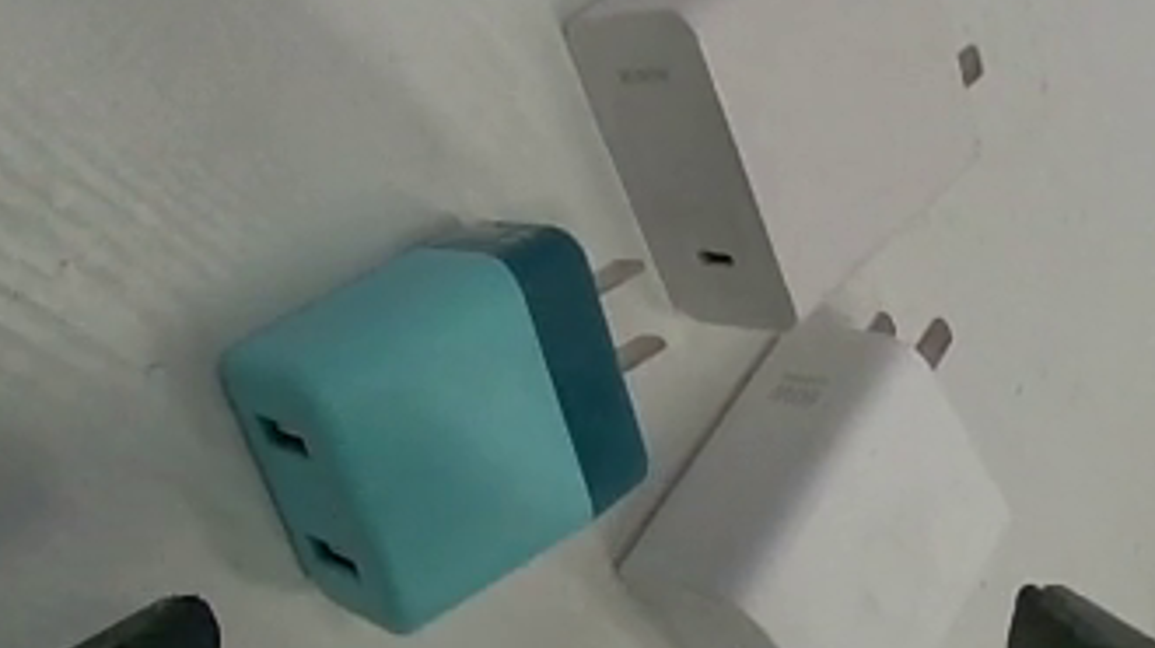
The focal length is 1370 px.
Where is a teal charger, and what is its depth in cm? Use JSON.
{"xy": [428, 425], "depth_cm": 17.0}
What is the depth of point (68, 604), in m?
0.17
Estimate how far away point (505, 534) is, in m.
0.18
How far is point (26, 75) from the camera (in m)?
0.16
